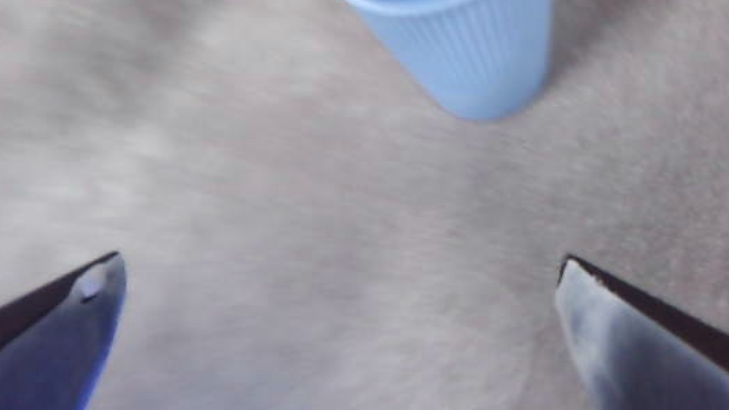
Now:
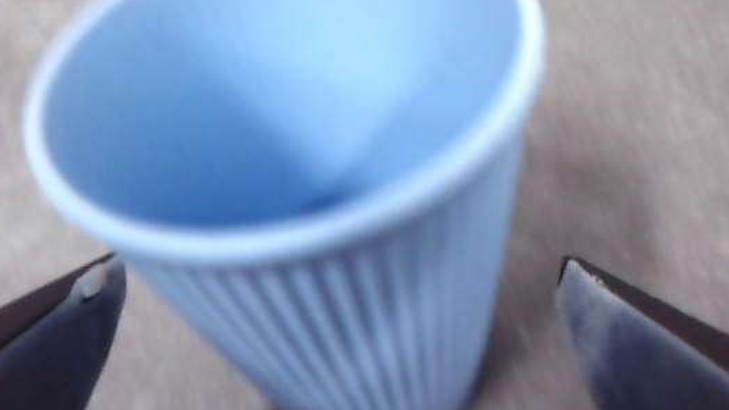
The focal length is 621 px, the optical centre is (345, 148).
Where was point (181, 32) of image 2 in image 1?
out of view
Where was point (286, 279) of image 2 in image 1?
[432, 20]
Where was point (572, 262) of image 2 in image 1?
on the gripper
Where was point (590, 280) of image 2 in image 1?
on the gripper
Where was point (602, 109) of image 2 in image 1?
out of view
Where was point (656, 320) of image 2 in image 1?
on the gripper
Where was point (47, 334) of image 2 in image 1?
on the gripper
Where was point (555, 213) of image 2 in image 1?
out of view
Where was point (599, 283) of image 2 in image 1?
on the gripper
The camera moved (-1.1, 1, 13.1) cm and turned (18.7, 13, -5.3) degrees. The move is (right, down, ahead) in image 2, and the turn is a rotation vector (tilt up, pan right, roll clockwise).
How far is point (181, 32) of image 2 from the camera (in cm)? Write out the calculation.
Match in image 1: out of view, so can't triangulate
Depth by eye ≈ 12.9 cm
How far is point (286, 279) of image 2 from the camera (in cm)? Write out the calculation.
Match in image 1: (432, 20)
Lens distortion: small
Corrected for the turn = (432, 20) rotated by (-18.7, -13, 5.3) degrees = (291, 227)
Parallax in y = 227 − 279 = -52 px
Pixels from centre = 227 − 148 = 79 px
Depth = (focal length × move down − pixels from centre × move ahead) / parallax = (621 × 1 − 79 × 13.1) / (-52) = (621 − 1034.9) / (-52) = -413.9 / (-52) = 8.0 cm
